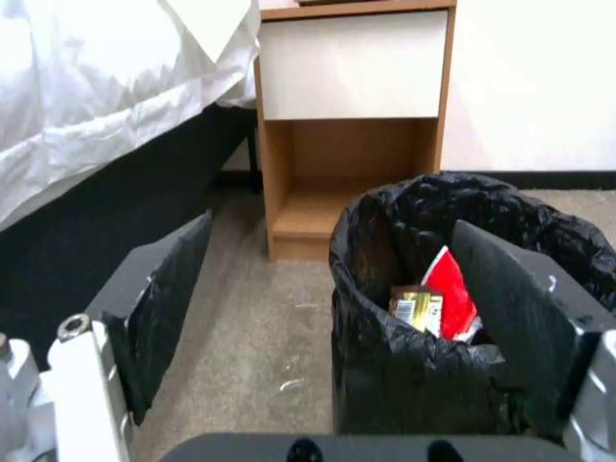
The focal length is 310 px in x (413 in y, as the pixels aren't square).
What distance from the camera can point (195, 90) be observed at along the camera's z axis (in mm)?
462

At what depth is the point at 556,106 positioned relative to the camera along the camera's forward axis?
948 mm

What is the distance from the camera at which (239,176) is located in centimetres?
118.3

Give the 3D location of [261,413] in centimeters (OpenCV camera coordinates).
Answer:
(-7.6, 23.3, 52.0)

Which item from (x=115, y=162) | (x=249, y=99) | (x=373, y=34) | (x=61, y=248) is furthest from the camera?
(x=249, y=99)

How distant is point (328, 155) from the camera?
1038 millimetres

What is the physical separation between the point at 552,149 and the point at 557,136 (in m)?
0.032

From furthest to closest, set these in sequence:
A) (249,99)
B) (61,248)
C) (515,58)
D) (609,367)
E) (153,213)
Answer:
(515,58) → (249,99) → (153,213) → (61,248) → (609,367)

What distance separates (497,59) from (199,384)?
1.036 metres

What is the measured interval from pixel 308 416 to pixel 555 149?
1026 mm

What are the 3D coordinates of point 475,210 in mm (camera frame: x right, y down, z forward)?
(230, -18, 423)

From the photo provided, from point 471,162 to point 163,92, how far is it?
98.7cm

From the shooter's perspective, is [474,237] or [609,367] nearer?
[609,367]

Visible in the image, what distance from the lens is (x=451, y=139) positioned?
3.384 feet

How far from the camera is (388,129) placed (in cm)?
97.7

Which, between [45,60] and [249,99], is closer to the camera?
[45,60]

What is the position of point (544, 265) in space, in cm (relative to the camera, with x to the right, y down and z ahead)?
(7.6, 0.9, 9.8)

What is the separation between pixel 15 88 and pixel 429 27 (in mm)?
603

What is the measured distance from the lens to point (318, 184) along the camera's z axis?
39.68 inches

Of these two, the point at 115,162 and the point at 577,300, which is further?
the point at 115,162

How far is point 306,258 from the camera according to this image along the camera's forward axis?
827 millimetres

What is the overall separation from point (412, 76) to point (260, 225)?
545mm

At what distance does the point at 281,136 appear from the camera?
2.870ft
